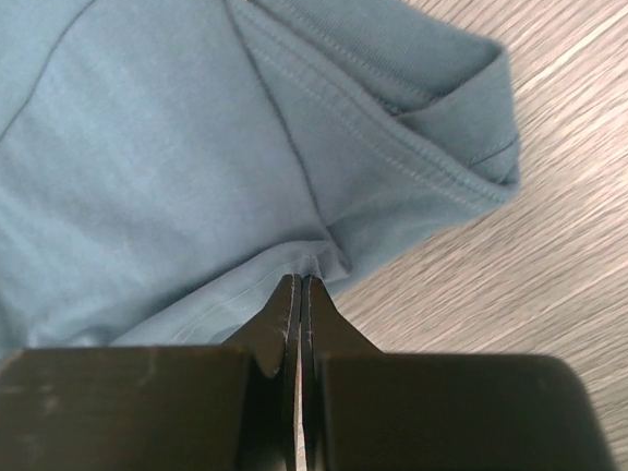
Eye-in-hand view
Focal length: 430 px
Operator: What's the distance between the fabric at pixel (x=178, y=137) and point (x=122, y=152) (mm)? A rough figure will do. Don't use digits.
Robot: Twenty-nine millimetres.
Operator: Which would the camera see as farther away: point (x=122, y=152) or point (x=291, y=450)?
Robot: Point (x=122, y=152).
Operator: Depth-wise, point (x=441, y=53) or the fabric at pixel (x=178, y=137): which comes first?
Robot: Point (x=441, y=53).
